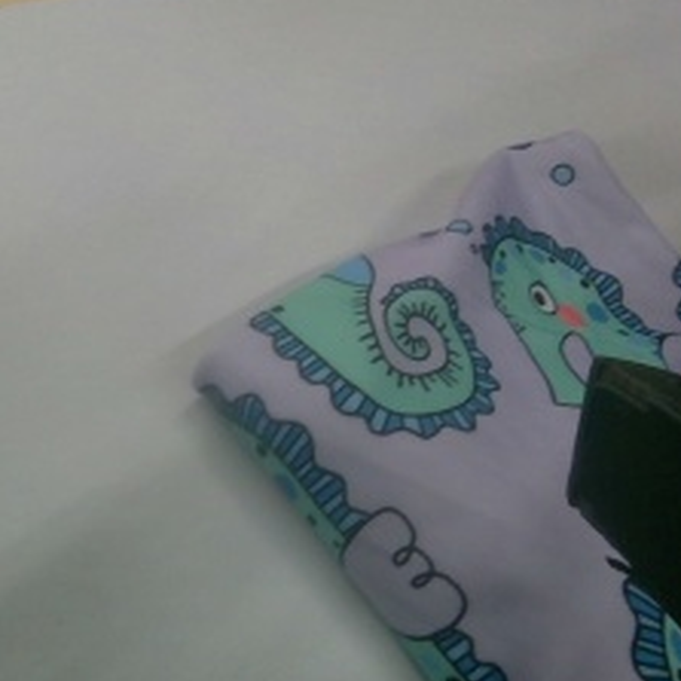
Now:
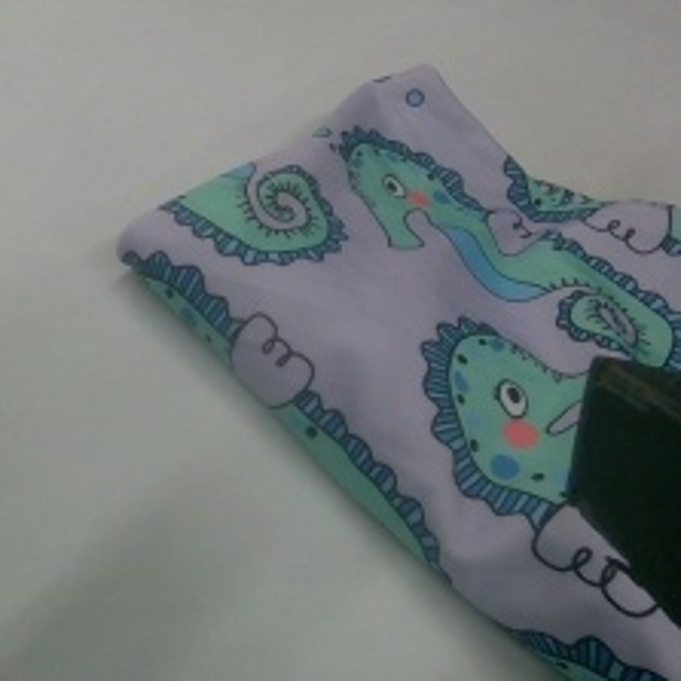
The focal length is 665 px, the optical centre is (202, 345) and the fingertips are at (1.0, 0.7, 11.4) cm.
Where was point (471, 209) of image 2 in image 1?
[635, 331]
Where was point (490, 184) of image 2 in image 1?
[656, 296]
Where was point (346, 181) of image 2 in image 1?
[488, 295]
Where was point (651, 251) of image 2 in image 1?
out of view
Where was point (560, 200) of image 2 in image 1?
out of view
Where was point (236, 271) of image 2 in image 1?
[360, 441]
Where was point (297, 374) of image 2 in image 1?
[442, 603]
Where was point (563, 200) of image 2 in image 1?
out of view
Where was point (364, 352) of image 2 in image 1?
[544, 591]
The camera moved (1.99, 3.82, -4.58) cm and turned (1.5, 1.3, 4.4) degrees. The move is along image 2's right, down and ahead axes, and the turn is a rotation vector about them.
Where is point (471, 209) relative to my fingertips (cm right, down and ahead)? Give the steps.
In image 1: (635, 331)
Lens distortion: small
Corrected for the turn = (635, 331) rotated by (-1.5, -1.3, -4.4) degrees = (612, 316)
Shift in x = 612 - 471 = 141 px
Pixels from centre = 612 - 202 = 410 px
Depth = (focal length · move right - pixels from centre · move ahead) / shift = (665 · 1.99 - 410 · (-4.58)) / 141 = (1323.35 - (-1877.8)) / 141 = 3201.15 / 141 = 22.7 cm
Right of the camera = (x - centre x) · depth / focal length = (471 - 202) · 22.7 / 665 = 9.2 cm
Down from the camera = (y - centre y) · depth / focal length = (209 - 345) · 22.7 / 665 = -4.6 cm
From the fingertips = (right, down, depth) - fingertips = (9.2, -4.6, 22.7) - (1.0, 0.7, 11.4) = (8.2, -5.3, 11.3) cm
Between the fingers? no
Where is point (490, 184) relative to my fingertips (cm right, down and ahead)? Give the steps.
In image 1: (656, 296)
Lens distortion: small
Corrected for the turn = (656, 296) rotated by (-1.5, -1.3, -4.4) degrees = (629, 281)
Shift in x = 629 - 490 = 139 px
Pixels from centre = 629 - 202 = 427 px
Depth = (focal length · move right - pixels from centre · move ahead) / shift = (665 · 1.99 - 427 · (-4.58)) / 139 = (1323.35 - (-1955.66)) / 139 = 3279.01 / 139 = 23.6 cm
Right of the camera = (x - centre x) · depth / focal length = (490 - 202) · 23.6 / 665 = 10.2 cm
Down from the camera = (y - centre y) · depth / focal length = (184 - 345) · 23.6 / 665 = -5.7 cm
From the fingertips = (right, down, depth) - fingertips = (10.2, -5.7, 23.6) - (1.0, 0.7, 11.4) = (9.2, -6.4, 12.2) cm
Between the fingers? no
